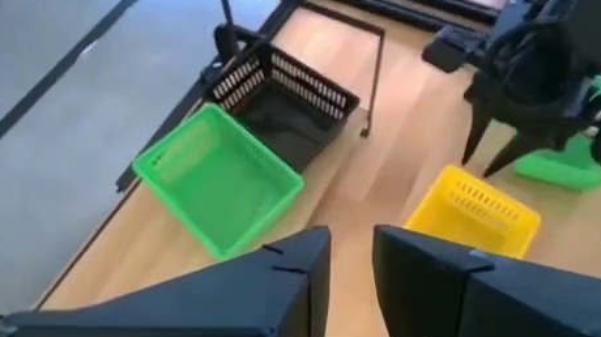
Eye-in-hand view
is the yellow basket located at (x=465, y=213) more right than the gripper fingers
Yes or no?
Yes.

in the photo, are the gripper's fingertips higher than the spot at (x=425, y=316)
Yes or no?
Yes.

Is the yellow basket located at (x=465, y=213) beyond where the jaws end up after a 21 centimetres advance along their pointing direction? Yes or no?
Yes.

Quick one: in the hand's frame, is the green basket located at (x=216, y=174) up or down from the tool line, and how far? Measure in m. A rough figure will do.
Down by 0.12 metres.

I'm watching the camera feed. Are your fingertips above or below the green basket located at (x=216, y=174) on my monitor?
Below.

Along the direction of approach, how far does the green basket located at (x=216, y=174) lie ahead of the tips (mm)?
387 millimetres.

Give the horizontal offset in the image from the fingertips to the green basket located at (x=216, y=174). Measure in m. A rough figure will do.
Left by 0.13 metres.

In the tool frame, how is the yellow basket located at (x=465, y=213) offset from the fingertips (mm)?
Right by 180 millimetres, down by 163 millimetres, forward by 378 millimetres.

